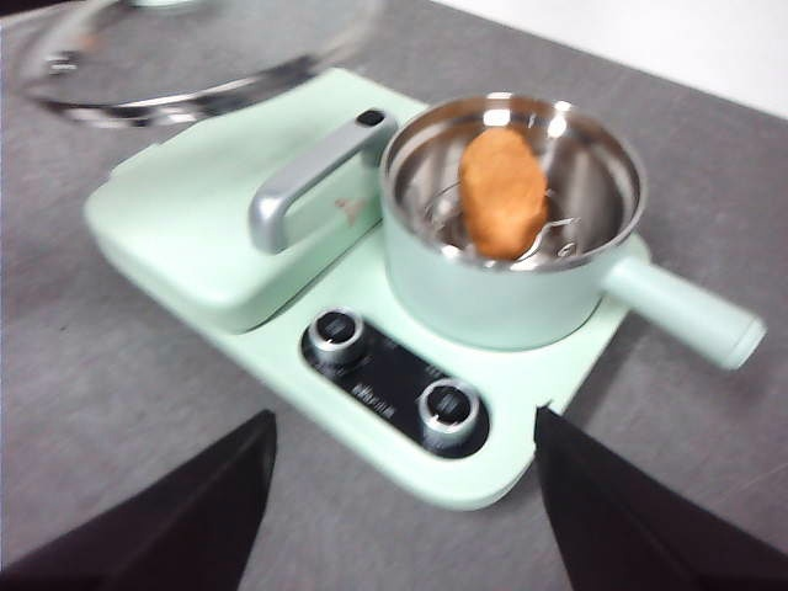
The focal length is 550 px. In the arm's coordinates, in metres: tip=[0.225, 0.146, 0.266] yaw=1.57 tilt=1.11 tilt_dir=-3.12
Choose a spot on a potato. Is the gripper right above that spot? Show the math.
Potato: at (504, 190)
Spot straight below the gripper: below the picture
Error right in the picture ≈ 0.055 m
Error up in the picture ≈ 0.210 m
Picture right, in the arm's axes = (cos(yaw), sin(yaw)) = (cos(1.57), sin(1.57)) = (0.001, 1.000)
Picture up, in the arm's axes = (-sin(yaw), cos(yaw)) = (-1.000, 0.001)
Move = error right × picture right + error up × picture up = 0.055 × (0.001, 1.000) + 0.210 × (-1.000, 0.001) = (-0.210, 0.055) m
Goal = tip + move = (0.225, 0.146) + (-0.210, 0.055) = (0.015, 0.201) m
Distance to move = √((-0.210)² + 0.055²) = 0.217 m
Lined up (within 0.02 m)? 0.217 ≥ 0.02, so no
